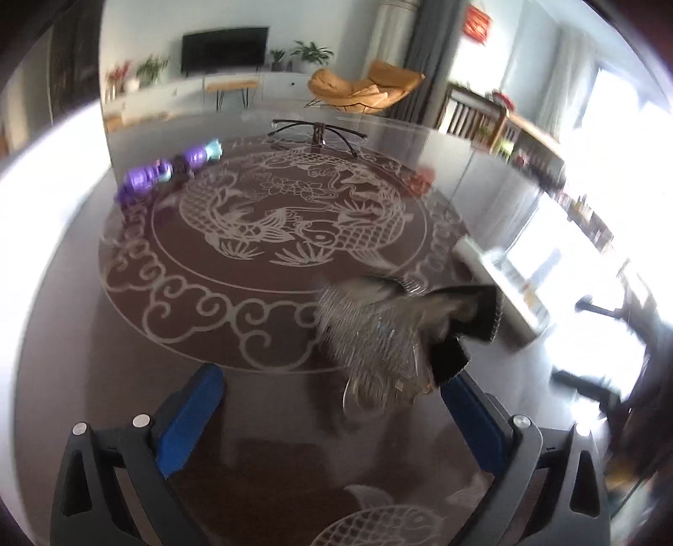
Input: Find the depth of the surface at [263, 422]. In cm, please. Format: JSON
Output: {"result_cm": 11.0}
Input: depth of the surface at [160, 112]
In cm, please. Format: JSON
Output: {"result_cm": 176.3}
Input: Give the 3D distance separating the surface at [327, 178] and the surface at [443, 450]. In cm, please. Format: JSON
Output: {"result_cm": 26.0}
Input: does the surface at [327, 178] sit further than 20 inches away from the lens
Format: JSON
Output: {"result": false}
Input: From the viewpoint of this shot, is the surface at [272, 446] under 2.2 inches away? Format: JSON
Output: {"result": false}
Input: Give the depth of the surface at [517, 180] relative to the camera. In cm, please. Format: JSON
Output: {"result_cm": 47.7}
